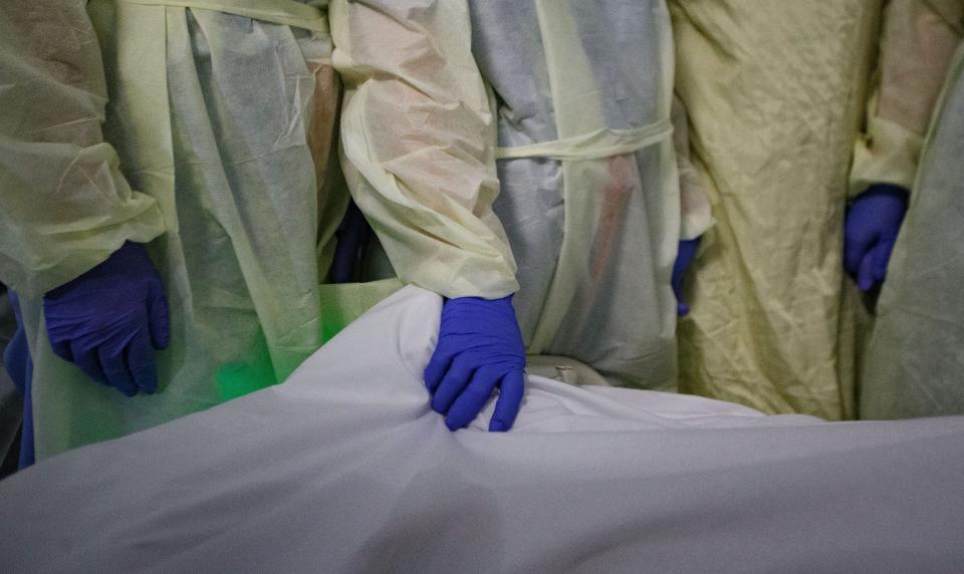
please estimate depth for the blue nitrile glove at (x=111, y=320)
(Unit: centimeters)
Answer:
94.2 centimeters.
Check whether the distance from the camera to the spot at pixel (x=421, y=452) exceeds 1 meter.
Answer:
No.
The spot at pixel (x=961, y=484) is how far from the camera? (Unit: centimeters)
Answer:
73.5 centimeters.
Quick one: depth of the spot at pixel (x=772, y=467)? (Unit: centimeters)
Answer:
75.3 centimeters.
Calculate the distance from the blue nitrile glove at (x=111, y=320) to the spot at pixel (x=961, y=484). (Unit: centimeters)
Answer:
88.3 centimeters.
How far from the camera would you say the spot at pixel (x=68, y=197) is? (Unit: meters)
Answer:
0.882 meters.
